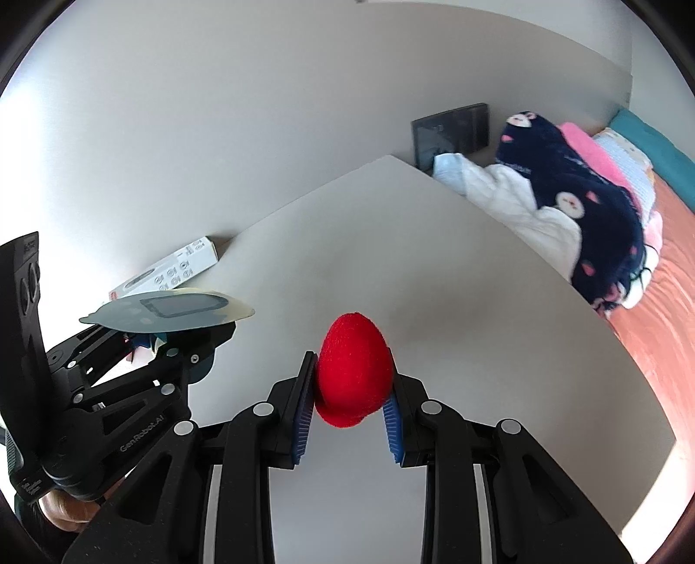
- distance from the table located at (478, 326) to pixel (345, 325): 11 centimetres
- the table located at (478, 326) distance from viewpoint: 18 centimetres
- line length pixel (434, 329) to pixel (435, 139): 30 centimetres
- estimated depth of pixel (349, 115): 26 centimetres
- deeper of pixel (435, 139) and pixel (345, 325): pixel (435, 139)
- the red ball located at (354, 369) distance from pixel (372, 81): 31 centimetres
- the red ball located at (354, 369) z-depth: 10 centimetres
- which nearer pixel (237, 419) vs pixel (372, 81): pixel (237, 419)
